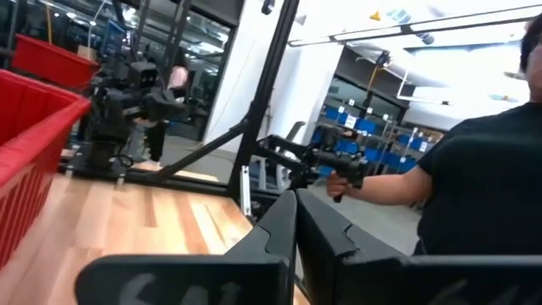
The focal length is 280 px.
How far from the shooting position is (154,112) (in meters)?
0.561

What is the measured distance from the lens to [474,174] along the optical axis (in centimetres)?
60.0

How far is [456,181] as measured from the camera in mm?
638

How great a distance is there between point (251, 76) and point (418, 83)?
3.429 metres

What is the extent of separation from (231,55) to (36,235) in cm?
530.0

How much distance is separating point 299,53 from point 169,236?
17.191ft

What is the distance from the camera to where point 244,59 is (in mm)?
5321

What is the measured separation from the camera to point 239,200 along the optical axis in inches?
33.50

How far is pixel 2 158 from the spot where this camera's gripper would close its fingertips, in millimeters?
203

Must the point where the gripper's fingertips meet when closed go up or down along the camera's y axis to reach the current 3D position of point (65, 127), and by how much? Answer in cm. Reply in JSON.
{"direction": "up", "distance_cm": 5.0}

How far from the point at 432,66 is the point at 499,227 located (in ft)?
18.653

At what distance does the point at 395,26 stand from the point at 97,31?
13.589 ft

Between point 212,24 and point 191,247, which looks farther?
point 212,24

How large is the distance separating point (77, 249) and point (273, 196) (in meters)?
0.635

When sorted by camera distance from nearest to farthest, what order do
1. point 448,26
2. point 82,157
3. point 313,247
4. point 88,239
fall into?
point 313,247 → point 88,239 → point 82,157 → point 448,26

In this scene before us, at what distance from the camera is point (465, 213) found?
1.967 feet

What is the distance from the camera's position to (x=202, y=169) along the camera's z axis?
13.811ft

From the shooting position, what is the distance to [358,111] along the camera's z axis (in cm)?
578.3

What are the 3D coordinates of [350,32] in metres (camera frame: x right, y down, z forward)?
(1.077, -1.707, 3.798)

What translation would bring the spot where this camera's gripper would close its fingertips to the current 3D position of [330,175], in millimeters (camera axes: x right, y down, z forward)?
(163, 43, 713)

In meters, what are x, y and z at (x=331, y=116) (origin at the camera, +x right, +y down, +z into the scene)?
(1.233, -0.812, 5.765)

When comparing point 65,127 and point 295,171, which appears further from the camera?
point 295,171

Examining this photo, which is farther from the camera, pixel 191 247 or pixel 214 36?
pixel 214 36

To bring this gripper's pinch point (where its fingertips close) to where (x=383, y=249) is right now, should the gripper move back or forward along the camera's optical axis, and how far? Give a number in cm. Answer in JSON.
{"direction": "back", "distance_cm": 4.9}

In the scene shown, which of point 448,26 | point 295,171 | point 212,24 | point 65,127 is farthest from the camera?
point 212,24

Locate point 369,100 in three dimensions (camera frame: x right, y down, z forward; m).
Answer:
(2.036, -1.151, 5.751)

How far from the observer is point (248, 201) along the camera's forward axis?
808 millimetres
